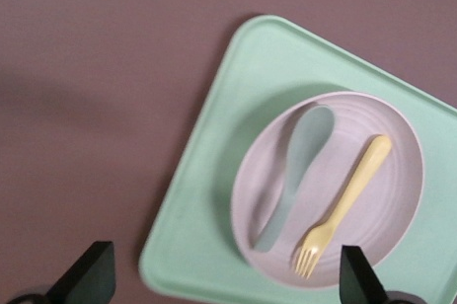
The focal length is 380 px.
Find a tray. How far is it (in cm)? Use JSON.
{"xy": [275, 65], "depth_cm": 33.3}
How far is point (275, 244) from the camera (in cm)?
36.0
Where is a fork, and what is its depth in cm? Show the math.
Pixel: (315, 241)
Opposite edges: (296, 272), (384, 135)
Span in pixels = √((384 - 296)² + (272 - 135)²) = 163 px
Physical span ≈ 15.7 cm
Distance from the camera = focal length × physical span / span in pixels = 380 × 15.7 / 163 = 36.6 cm
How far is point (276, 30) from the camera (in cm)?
32.6
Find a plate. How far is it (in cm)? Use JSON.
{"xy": [374, 225], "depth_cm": 39.2}
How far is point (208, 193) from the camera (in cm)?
34.0
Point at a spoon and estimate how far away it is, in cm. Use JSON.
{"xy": [313, 127], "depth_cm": 34.2}
